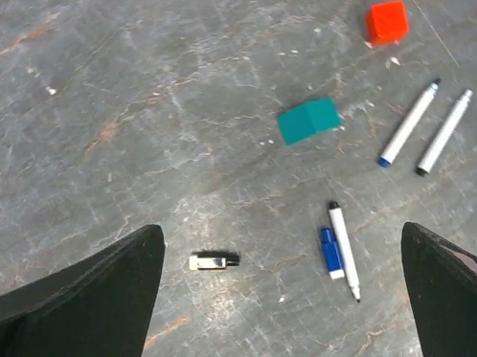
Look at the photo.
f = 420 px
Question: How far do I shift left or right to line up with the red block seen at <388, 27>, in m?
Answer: 0.083 m to the right.

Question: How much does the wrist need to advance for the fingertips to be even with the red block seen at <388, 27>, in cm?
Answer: 21.6 cm.

